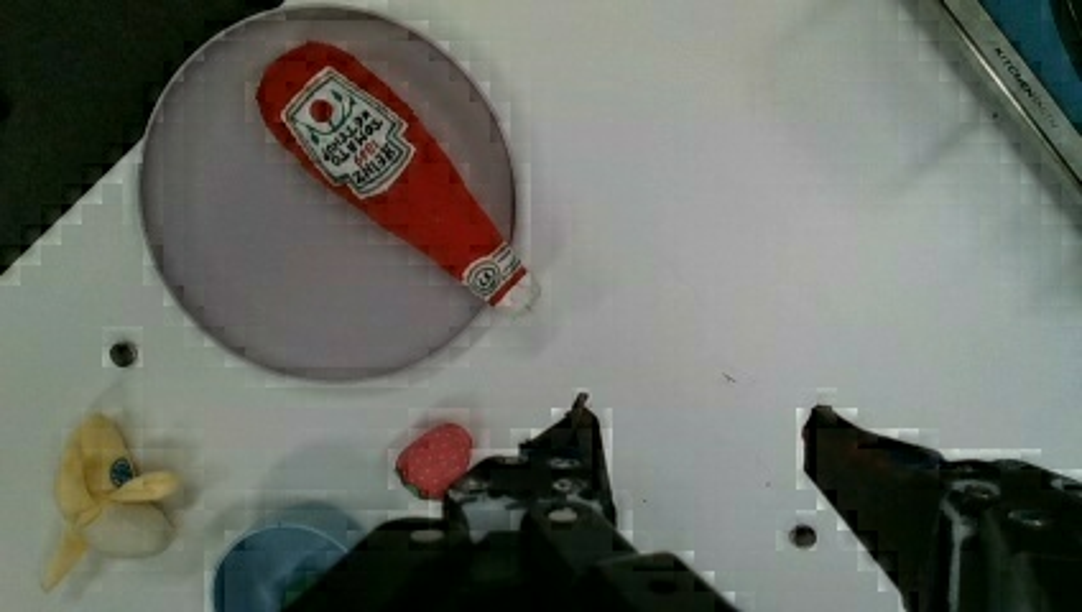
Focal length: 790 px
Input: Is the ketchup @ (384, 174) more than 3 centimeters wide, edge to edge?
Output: yes
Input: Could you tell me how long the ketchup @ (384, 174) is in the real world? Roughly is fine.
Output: 22 centimeters.
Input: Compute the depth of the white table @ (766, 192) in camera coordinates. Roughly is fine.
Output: 54 centimeters, roughly.
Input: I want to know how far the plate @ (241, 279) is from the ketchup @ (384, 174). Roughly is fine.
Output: Around 13 centimeters, point to point.
